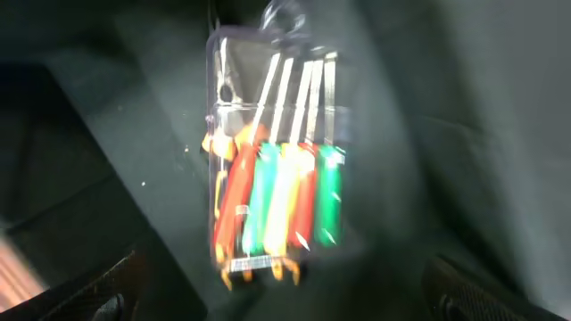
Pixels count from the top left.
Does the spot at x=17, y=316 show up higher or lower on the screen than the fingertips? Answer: In the camera image, the spot at x=17, y=316 appears lower than the fingertips.
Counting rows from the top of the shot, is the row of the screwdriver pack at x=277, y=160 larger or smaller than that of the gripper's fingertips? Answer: The row number is smaller for the screwdriver pack at x=277, y=160.
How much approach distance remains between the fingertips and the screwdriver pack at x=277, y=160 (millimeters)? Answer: About 61 mm along the axis.
